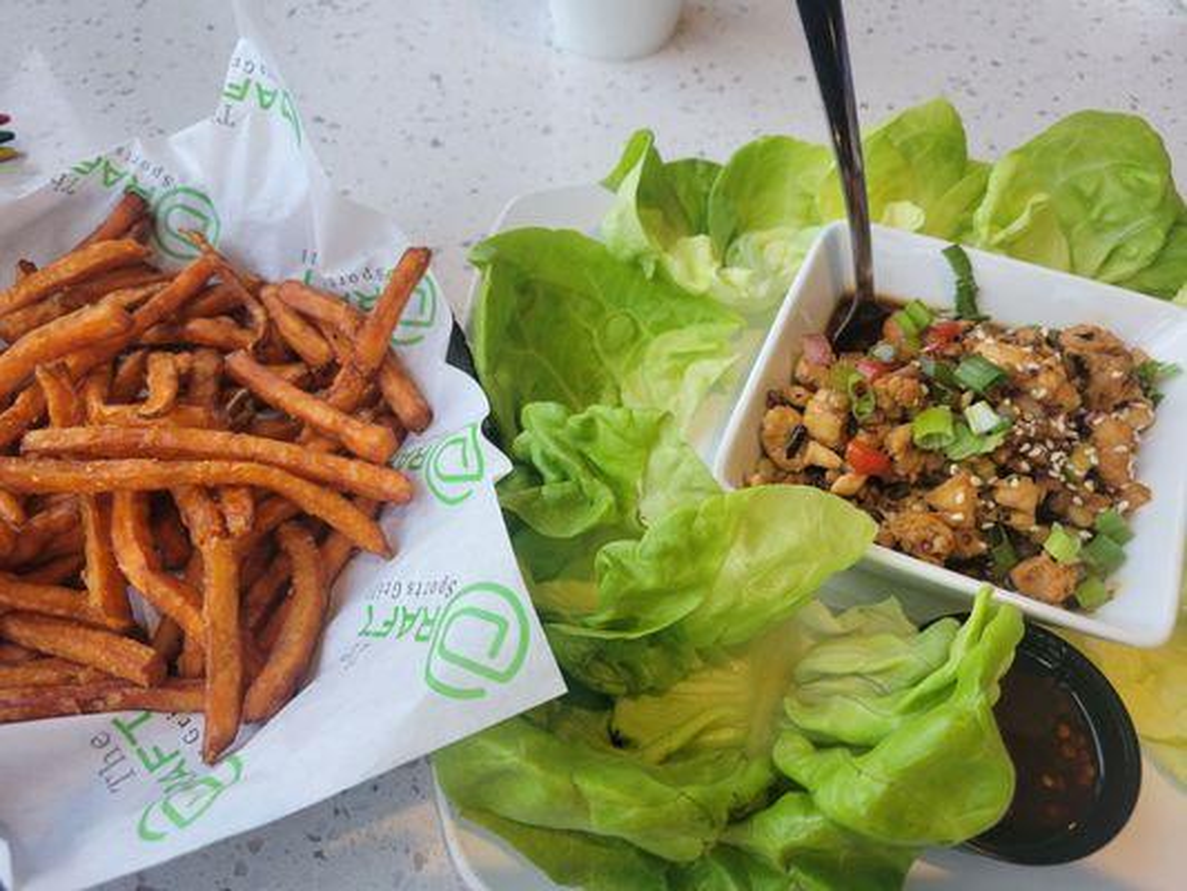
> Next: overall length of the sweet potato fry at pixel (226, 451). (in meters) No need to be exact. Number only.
0.11
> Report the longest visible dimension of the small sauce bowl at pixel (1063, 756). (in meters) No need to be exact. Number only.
0.06
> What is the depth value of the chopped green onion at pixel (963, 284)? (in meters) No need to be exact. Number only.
0.52
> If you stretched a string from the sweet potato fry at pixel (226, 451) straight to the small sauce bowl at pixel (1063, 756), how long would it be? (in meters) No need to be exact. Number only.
0.25
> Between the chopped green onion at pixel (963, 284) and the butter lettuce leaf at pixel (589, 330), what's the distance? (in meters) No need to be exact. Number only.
0.12
